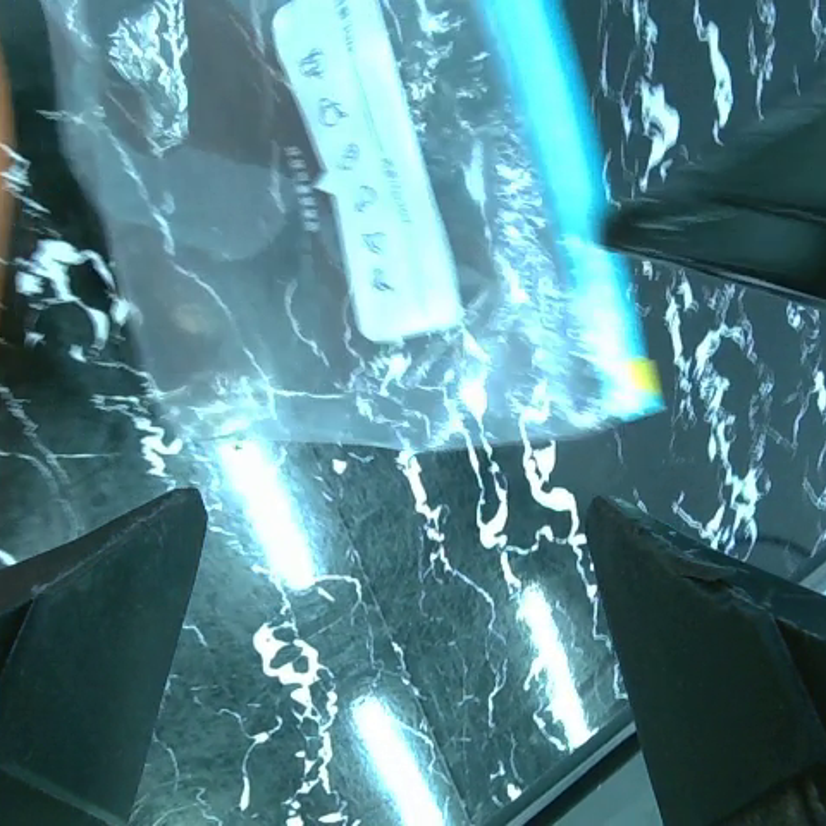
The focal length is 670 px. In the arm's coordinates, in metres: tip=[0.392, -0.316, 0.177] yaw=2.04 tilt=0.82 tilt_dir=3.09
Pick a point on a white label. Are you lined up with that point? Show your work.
White label: at (334, 47)
Where the gripper would land, going straight down: (222, 405)
Gap right in the image: about 0.051 m
Gap up in the image: about 0.152 m
Image right, in the arm's axes = (cos(yaw), sin(yaw)) = (cos(2.04), sin(2.04)) = (-0.452, 0.892)
Image up, in the arm's axes = (-sin(yaw), cos(yaw)) = (-0.892, -0.452)
Move = gap right * image right + gap up * image up = 0.051 * (-0.452, 0.892) + 0.152 * (-0.892, -0.452) = (-0.159, -0.023) m
Goal = tip + move = (0.392, -0.316) + (-0.159, -0.023) = (0.233, -0.339) m
Distance to move = sqrt((-0.159)^2 + (-0.023)^2) = 0.161 m
Lined up (within 0.02 m)? 0.161 >= 0.02, so no
